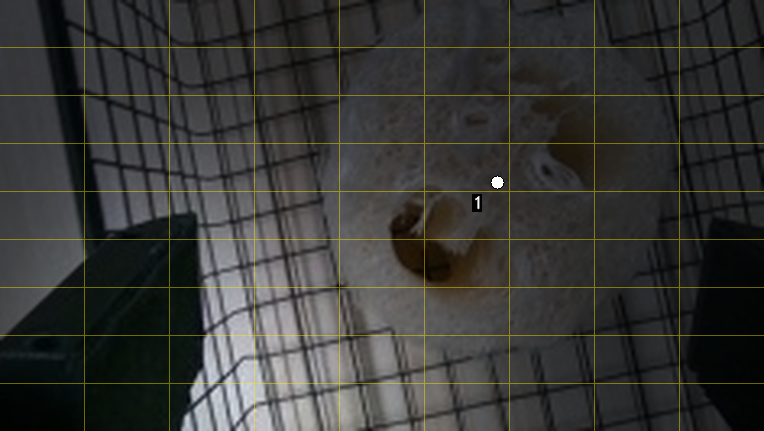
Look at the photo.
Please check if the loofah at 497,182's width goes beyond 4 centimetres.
yes
